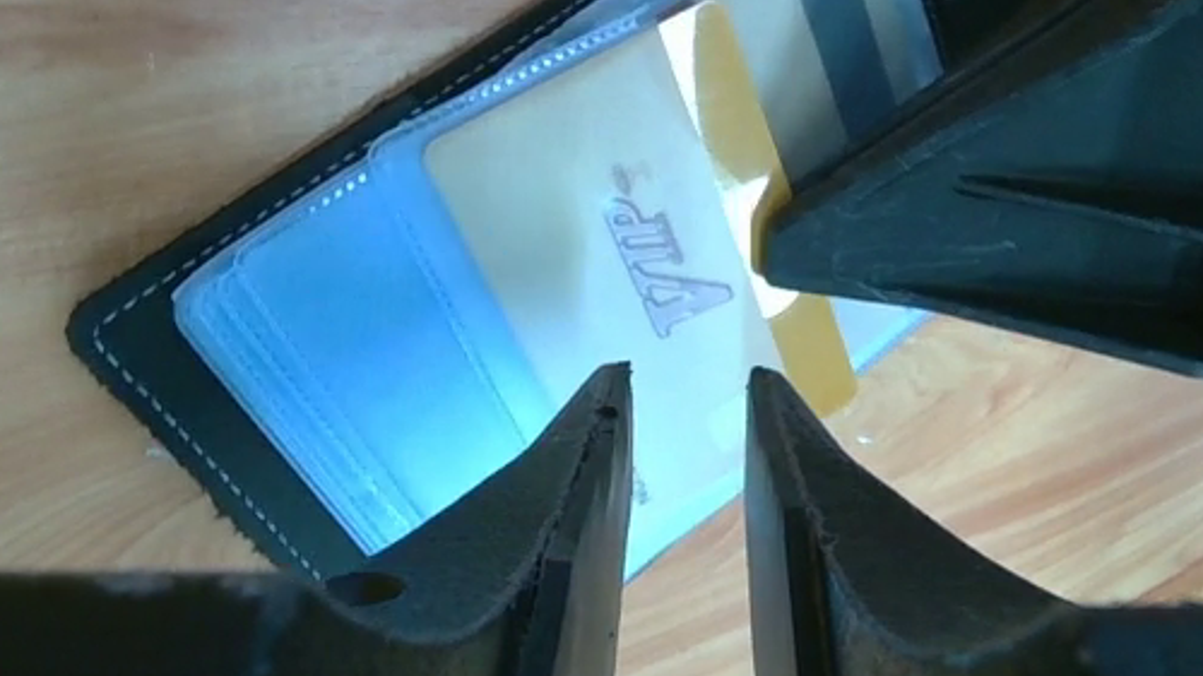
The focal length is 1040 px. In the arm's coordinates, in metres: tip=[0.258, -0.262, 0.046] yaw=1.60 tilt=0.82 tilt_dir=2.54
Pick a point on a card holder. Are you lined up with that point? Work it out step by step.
Card holder: at (326, 229)
Where the gripper would land if lowered vertically: (585, 327)
Offset right in the picture: about -0.039 m
Offset up in the picture: about 0.020 m
Picture right, in the arm's axes = (cos(yaw), sin(yaw)) = (cos(1.60), sin(1.60)) = (-0.029, 1.000)
Picture up, in the arm's axes = (-sin(yaw), cos(yaw)) = (-1.000, -0.029)
Move = offset right * picture right + offset up * picture up = -0.039 * (-0.029, 1.000) + 0.020 * (-1.000, -0.029) = (-0.019, -0.040) m
New position = tip + move = (0.258, -0.262) + (-0.019, -0.040) = (0.239, -0.302) m
Length of the move = sqrt((-0.019)^2 + (-0.040)^2) = 0.044 m
Lined up (within 0.02 m)? 0.044 >= 0.02, so no
